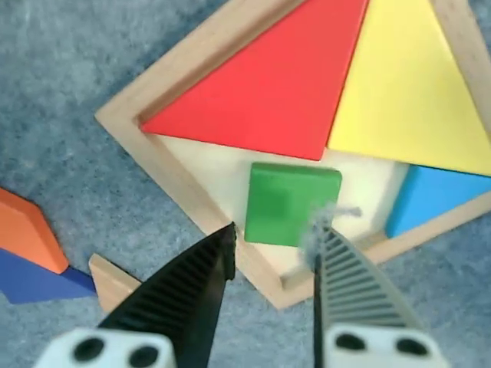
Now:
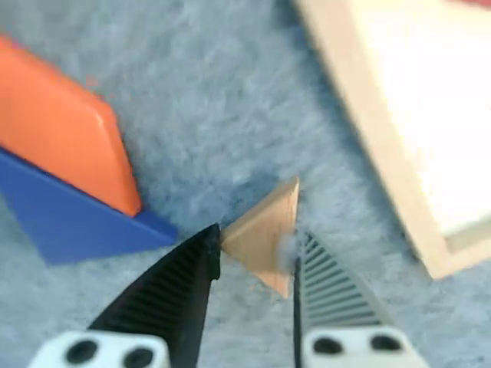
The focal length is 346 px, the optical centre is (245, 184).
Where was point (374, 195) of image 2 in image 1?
hidden
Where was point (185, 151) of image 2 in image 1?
[91, 227]
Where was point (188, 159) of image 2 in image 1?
[95, 232]
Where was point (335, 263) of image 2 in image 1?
on the gripper
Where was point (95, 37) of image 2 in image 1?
[20, 166]
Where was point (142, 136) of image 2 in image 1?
[61, 220]
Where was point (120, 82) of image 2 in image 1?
[40, 189]
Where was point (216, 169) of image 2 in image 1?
[115, 237]
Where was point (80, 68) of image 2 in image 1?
[15, 183]
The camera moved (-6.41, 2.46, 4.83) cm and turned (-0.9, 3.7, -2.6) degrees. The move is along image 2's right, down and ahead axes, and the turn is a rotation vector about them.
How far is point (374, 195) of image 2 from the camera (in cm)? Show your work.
Same point in image 1: hidden, so can't triangulate
Depth: about 11.7 cm
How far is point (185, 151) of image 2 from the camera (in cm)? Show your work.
Same point in image 1: (91, 227)
Lens distortion: small
Without the rotation = (91, 227) rotated by (0.9, -3.7, 2.6) degrees = (62, 215)
Parallax in x = 62 - 185 = -123 px
Pixels from centre = 62 - 245 = -183 px
Depth = (focal length * move right - pixels from centre * move ahead) / parallax = (346 * (-6.41) - (-183) * 4.83) / (-123) = (-2217.86 - (-883.89)) / (-123) = -1333.97 / (-123) = 10.8 cm
